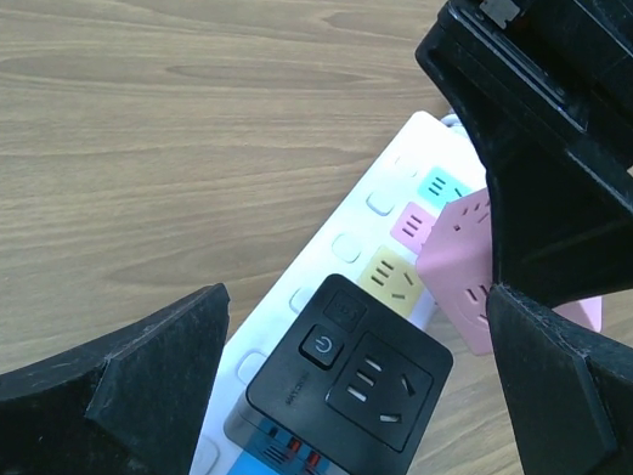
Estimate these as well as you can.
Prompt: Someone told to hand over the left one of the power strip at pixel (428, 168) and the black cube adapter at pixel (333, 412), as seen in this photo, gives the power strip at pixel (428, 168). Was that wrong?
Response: yes

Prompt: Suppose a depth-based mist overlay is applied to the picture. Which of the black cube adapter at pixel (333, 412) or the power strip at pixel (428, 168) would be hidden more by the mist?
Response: the power strip

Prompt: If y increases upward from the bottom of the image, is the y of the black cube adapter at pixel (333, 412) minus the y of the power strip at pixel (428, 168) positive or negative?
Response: negative

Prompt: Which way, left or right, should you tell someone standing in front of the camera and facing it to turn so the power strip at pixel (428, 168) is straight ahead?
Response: left

